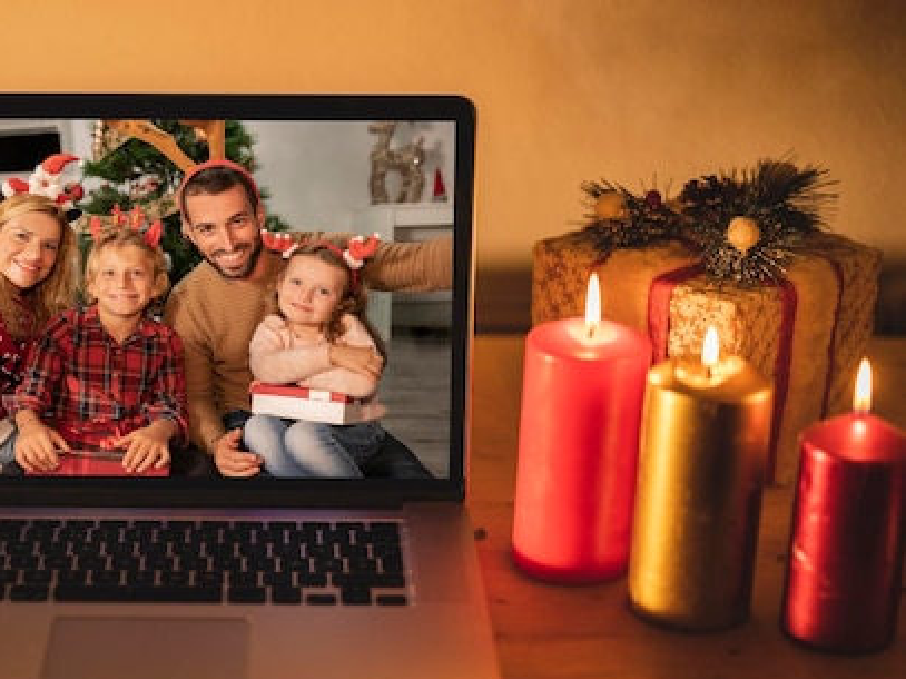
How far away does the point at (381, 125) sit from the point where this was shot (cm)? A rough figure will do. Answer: 137 cm
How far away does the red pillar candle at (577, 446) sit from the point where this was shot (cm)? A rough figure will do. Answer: 131 cm
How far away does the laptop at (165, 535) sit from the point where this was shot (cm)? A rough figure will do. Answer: 136 cm
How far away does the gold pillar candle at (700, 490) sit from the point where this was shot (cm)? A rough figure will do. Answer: 126 cm
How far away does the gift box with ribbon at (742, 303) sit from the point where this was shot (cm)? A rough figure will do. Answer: 140 cm
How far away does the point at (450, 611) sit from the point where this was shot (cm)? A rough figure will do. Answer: 128 cm
